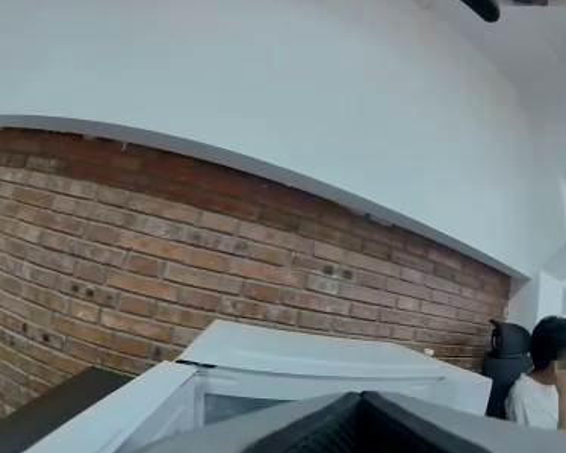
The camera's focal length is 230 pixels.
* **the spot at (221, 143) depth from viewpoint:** 66.1 cm
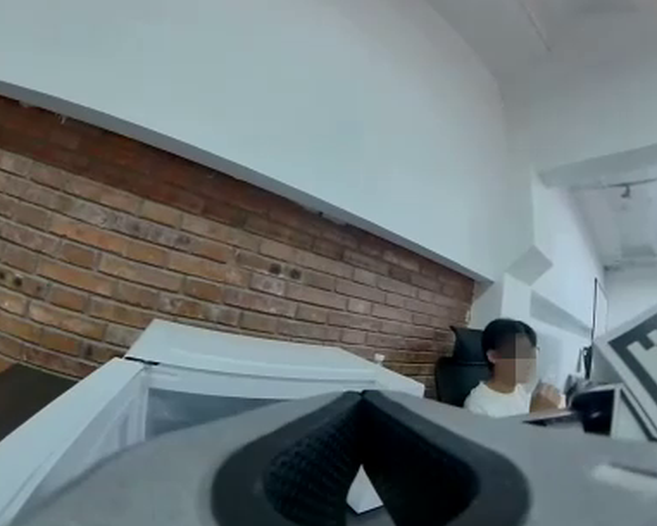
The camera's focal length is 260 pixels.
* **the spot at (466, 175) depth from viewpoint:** 117.4 cm
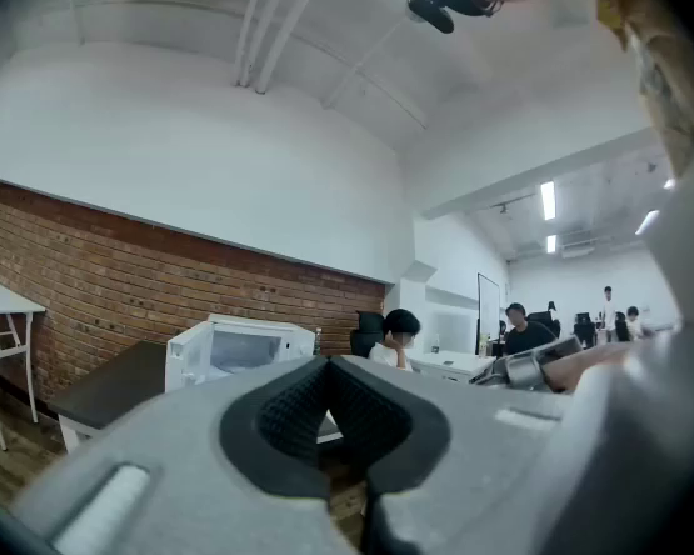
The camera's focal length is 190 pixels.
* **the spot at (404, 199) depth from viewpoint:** 191.7 cm
